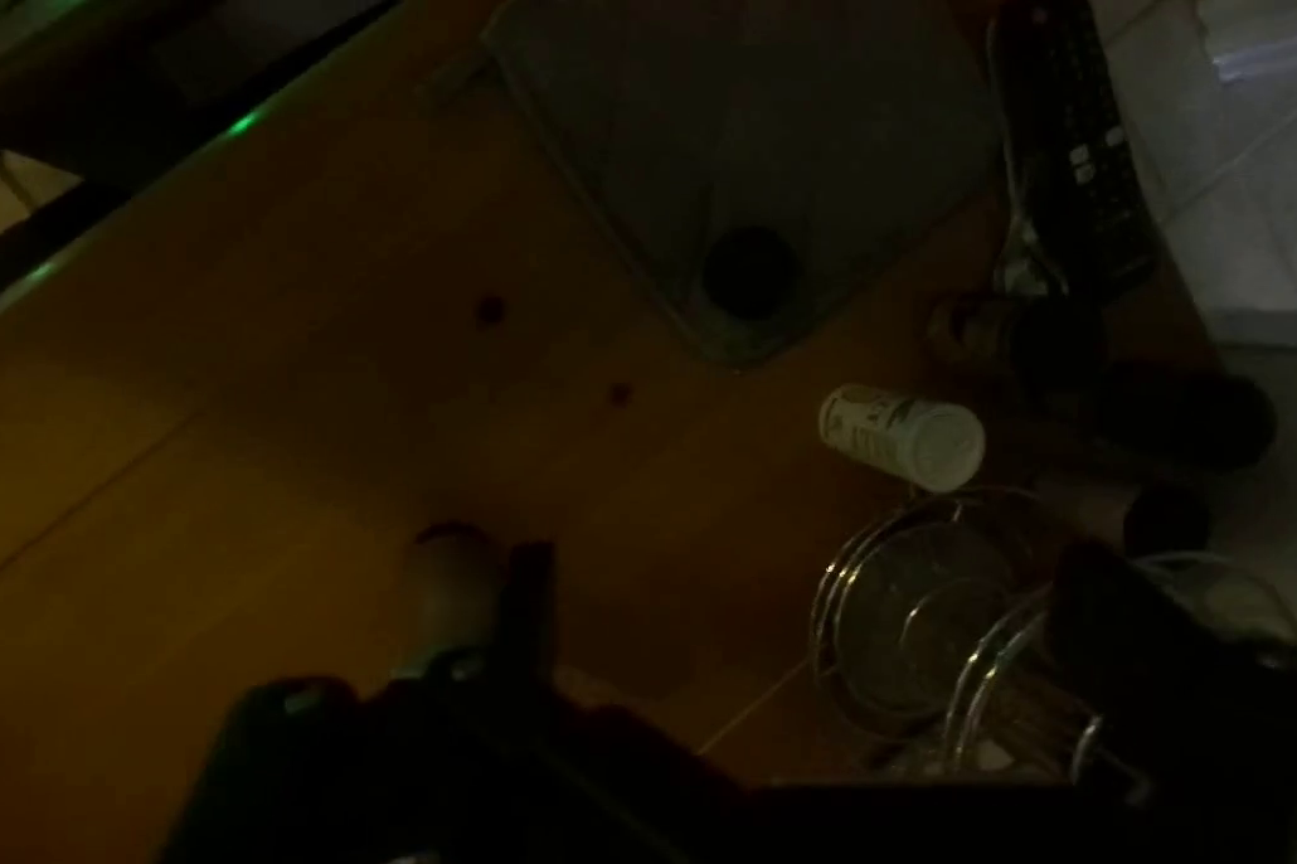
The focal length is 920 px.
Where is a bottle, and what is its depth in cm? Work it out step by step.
Position in the image: (912, 436)
Edge pixels: (893, 473), (909, 397)
Size in pixels = sqrt((909 - 893)**2 + (473 - 397)**2) = 78 px
True size ~ 3.7 cm
Depth = focal length * true size / size in pixels = 920 * 3.7 / 78 = 43.6 cm
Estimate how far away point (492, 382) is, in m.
0.448
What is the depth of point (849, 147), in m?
0.471
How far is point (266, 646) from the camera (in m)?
0.446
